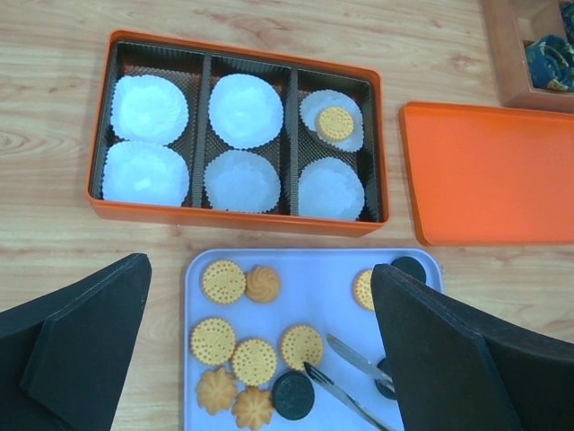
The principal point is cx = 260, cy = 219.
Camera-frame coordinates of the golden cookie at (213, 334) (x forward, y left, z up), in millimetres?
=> (400, 49, -119)
